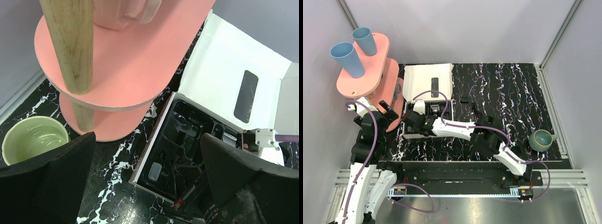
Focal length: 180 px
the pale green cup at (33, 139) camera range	0.326m
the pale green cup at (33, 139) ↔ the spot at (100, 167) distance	0.132m
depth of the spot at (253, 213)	0.075m
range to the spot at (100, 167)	0.362m
